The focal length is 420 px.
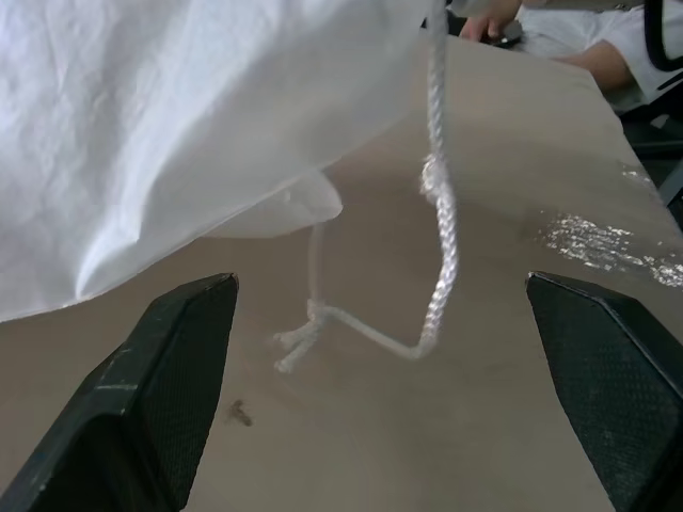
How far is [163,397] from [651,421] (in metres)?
0.070

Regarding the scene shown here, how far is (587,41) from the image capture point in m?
0.867

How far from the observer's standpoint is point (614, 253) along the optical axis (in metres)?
0.207

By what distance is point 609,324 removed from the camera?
71mm

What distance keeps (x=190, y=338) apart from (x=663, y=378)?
0.072 metres

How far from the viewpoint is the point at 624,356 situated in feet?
0.218

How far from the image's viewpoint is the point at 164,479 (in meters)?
0.063

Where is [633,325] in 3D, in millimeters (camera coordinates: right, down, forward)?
(47, 10, 68)

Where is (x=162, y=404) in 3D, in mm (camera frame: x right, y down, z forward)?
(-26, 21, 61)

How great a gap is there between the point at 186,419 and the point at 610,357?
71mm

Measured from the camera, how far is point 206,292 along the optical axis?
82 millimetres

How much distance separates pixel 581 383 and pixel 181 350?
0.234ft

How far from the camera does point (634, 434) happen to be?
0.207 feet

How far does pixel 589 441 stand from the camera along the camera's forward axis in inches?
3.01

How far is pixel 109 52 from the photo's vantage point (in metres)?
0.086

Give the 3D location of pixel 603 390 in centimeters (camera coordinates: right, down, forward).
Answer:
(4.4, 2.2, 7.1)
